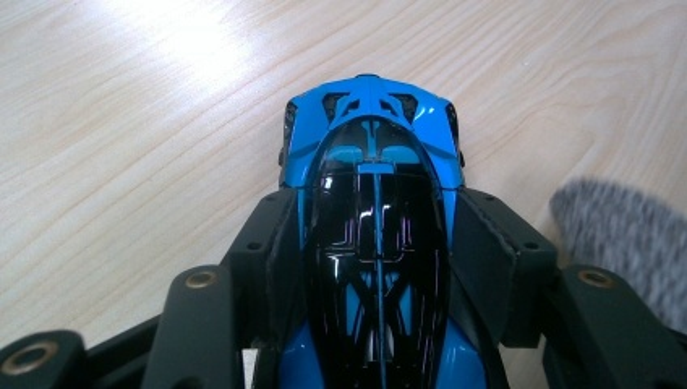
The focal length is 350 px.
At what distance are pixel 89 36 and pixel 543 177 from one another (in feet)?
0.80

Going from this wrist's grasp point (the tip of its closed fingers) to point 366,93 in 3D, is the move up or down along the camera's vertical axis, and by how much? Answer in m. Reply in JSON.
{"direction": "up", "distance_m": 0.047}

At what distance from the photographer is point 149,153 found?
15.6 centimetres

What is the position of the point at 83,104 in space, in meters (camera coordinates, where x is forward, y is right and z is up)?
(0.169, -0.126, 0.044)

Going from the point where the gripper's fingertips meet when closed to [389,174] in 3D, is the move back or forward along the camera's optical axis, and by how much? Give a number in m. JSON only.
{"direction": "back", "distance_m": 0.020}

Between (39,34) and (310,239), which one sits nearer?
(310,239)

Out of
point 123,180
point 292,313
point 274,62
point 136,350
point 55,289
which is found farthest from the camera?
point 274,62

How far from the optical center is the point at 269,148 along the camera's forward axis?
0.514 ft

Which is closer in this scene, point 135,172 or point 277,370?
point 277,370

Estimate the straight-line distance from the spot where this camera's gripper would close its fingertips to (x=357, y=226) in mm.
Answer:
27

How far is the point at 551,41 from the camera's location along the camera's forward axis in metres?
0.19

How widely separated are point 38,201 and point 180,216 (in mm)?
61

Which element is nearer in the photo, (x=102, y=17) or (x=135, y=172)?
(x=135, y=172)

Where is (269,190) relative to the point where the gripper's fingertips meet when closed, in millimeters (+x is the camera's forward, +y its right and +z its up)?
(33, -40, 9)

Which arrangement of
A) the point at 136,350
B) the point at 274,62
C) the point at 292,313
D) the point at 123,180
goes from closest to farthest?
the point at 136,350 → the point at 292,313 → the point at 123,180 → the point at 274,62

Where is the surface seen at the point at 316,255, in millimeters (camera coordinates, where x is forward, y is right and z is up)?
(86, -7, -15)

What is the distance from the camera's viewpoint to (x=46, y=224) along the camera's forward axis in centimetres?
13.9

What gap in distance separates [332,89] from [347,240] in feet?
0.25

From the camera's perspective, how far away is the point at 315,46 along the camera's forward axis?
0.19 meters

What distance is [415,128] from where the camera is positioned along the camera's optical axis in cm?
12.6

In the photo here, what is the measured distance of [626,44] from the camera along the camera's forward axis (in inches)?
7.41

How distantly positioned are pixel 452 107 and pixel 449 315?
84 mm

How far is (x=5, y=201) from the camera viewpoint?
14.4cm

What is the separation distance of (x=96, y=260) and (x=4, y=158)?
73 mm

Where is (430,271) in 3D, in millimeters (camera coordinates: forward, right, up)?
(85, 21, -18)

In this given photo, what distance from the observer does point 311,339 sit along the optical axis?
81mm

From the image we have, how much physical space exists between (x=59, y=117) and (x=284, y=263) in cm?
15.9
